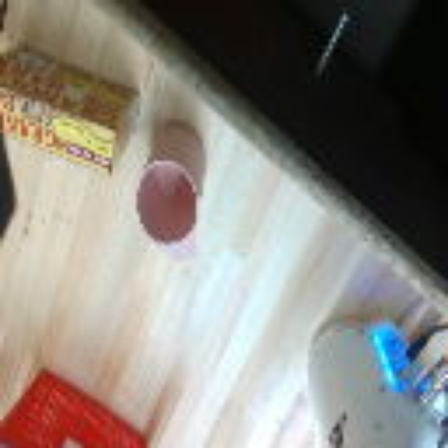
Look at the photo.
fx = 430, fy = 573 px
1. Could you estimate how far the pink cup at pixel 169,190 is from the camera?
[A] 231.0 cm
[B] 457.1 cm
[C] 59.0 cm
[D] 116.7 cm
C
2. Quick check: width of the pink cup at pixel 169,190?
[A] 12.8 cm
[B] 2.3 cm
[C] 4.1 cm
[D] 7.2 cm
D
